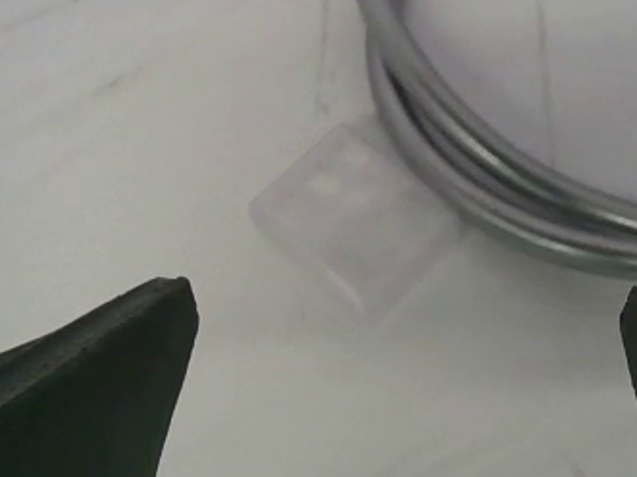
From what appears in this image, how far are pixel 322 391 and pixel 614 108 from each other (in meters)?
0.152

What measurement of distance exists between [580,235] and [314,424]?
0.106m

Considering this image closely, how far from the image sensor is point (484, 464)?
236mm

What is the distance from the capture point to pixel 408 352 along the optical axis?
25.4cm

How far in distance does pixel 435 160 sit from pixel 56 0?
0.187m

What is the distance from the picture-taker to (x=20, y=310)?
28.3 centimetres

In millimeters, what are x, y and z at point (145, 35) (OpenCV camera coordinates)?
(-71, -85, 324)

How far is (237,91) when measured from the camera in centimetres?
30.6

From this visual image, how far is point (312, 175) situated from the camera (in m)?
0.281

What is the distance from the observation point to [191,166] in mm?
296

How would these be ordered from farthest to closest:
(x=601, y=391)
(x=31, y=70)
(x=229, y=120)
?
(x=31, y=70)
(x=229, y=120)
(x=601, y=391)

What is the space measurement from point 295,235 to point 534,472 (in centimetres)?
11.4

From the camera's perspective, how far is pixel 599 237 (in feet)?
0.785

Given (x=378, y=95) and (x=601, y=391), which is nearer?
(x=601, y=391)

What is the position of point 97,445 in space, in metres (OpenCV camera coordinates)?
(-0.031, 0.029, 0.112)

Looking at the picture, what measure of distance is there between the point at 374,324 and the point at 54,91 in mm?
164

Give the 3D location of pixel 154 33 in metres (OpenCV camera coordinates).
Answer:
(-0.067, -0.086, 0.324)

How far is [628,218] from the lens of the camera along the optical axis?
0.796 ft

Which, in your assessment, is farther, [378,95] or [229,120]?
[229,120]

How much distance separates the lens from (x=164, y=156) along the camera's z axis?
29.9cm

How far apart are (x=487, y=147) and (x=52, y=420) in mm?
191

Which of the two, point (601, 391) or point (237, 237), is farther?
point (237, 237)

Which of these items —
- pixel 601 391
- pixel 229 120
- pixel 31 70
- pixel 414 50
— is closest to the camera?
pixel 601 391
